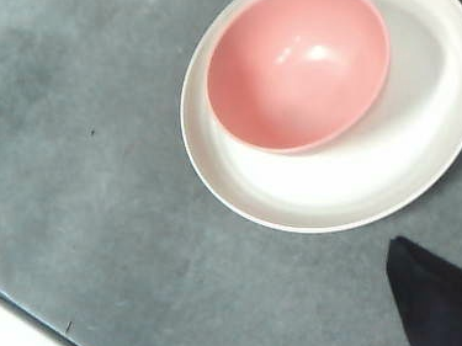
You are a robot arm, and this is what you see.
Please report the left/right offset of the bowl @ 301,59 from the gripper. Use cm. Digits only. Count left as positive. -> -8.6
How far left/right must the TCP travel to sit in line with the plate @ 344,185? Use cm. Digits only. Positive means left. -> -10.3
Would moving the gripper 30 cm in its pointing direction leave it still before the plate @ 344,185? -> no
